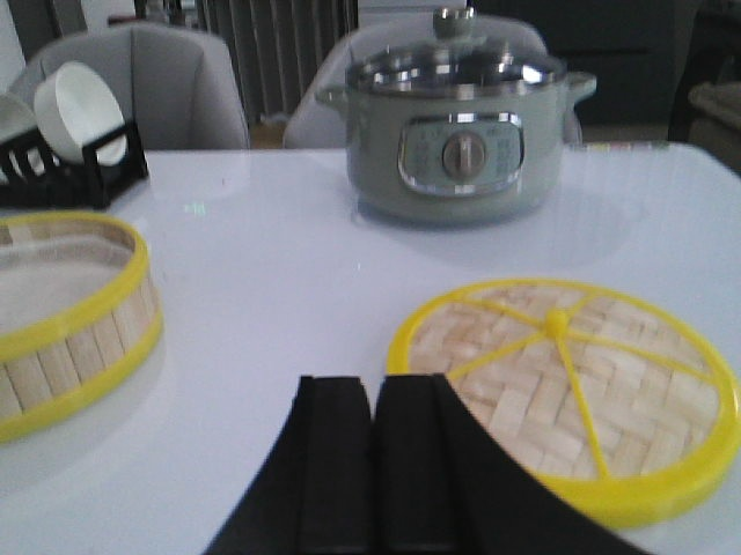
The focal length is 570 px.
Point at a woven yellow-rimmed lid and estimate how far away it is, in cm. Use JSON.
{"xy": [610, 399], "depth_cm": 32.6}
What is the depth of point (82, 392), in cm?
38.3
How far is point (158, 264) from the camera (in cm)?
57.2
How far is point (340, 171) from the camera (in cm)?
79.1
